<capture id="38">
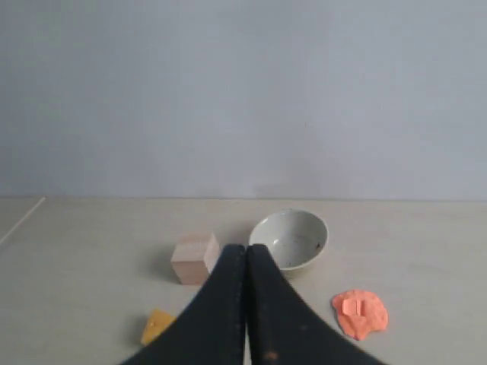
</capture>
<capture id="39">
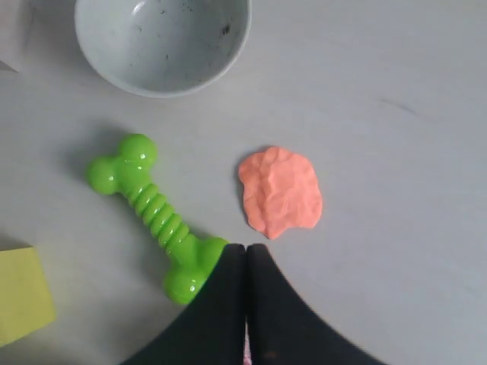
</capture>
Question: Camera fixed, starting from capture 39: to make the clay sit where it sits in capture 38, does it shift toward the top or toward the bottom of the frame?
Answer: Toward the bottom

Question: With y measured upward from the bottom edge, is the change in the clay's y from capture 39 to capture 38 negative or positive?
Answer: Negative

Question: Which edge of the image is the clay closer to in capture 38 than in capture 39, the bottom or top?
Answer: Bottom

